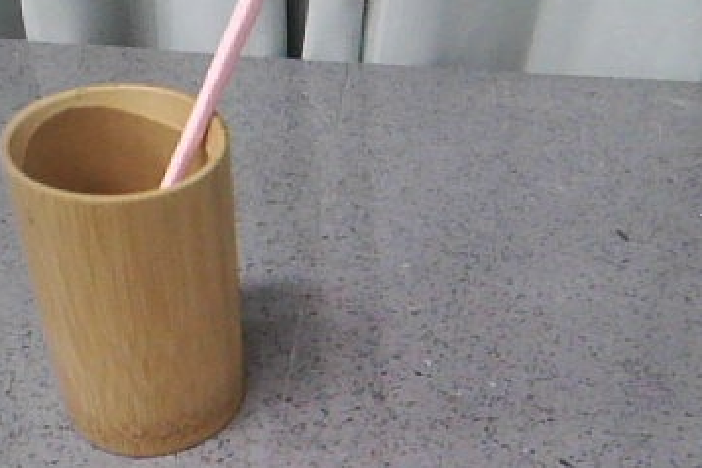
[request] The tan bamboo cylinder holder near column 124, row 278 less wide than 11 centimetres?
[reply] Yep.
[request] Please, the length of the tan bamboo cylinder holder near column 124, row 278?
[reply] 14.8 centimetres.
[request] Q: distance between the thin pink chopstick near column 242, row 24 and the tan bamboo cylinder holder near column 124, row 278?
[reply] 9.9 centimetres.
[request] Looking at this photo, what's the depth of the thin pink chopstick near column 242, row 24?
[reply] 34.2 centimetres.
[request] At what distance from the camera does the tan bamboo cylinder holder near column 124, row 278 appear?
[reply] 33.5 centimetres.
